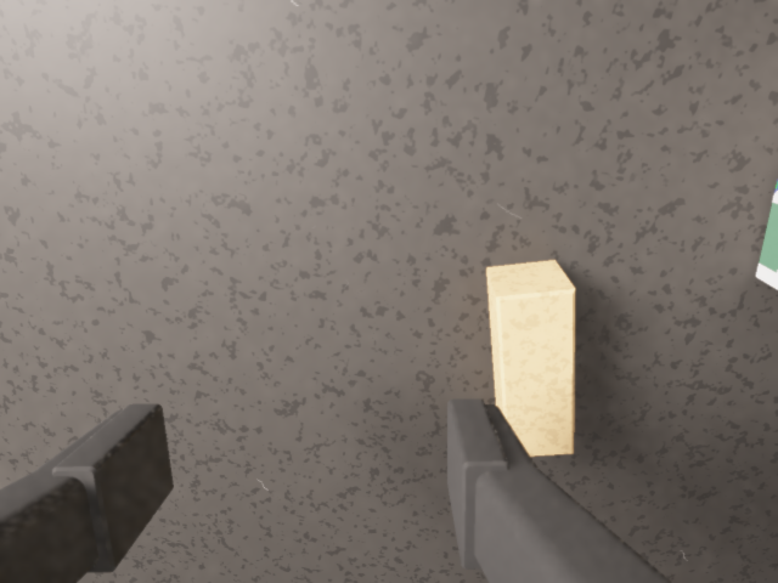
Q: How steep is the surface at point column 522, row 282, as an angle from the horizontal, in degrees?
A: about 90 degrees
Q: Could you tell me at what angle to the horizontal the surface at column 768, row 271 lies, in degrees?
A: about 90 degrees
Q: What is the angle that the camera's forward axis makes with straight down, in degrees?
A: about 24 degrees
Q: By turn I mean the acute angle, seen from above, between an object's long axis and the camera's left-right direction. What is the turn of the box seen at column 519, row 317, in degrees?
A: about 82 degrees
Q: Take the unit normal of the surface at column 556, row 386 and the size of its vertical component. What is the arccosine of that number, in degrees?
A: about 0 degrees
